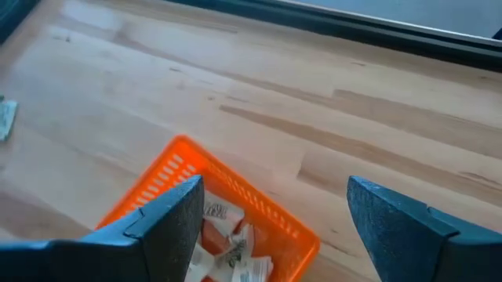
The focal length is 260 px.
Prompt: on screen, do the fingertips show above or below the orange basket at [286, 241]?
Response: In the photo, the fingertips are above the orange basket at [286, 241].

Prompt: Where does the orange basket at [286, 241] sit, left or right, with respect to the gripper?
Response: Looks like right.

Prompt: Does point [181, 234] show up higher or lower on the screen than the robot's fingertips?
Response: In the image, point [181, 234] appears lower than the robot's fingertips.

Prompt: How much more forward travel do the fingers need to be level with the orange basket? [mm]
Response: That'd be 92 millimeters.

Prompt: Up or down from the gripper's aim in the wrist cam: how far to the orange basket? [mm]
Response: 113 millimeters down relative to the gripper axis.

